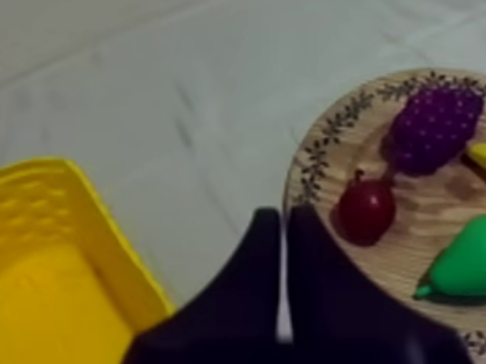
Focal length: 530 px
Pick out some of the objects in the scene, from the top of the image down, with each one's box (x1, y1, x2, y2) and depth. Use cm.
- purple toy grape bunch: [386, 86, 485, 177], 46.9 cm
- red toy apple: [337, 171, 396, 246], 43.1 cm

